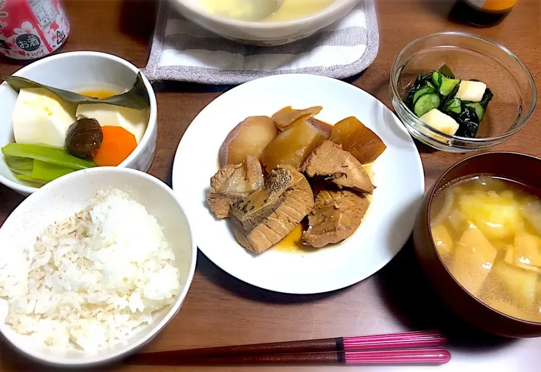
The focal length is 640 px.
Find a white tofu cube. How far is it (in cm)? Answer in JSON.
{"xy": [116, 117], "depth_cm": 48.2}
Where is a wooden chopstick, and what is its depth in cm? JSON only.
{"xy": [311, 359], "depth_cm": 42.9}
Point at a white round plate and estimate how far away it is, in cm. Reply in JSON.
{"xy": [326, 260], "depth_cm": 45.4}
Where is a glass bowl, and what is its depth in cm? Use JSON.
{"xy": [466, 68], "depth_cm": 54.7}
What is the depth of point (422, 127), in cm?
49.1
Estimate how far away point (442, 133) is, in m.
0.483
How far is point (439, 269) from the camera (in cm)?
40.4
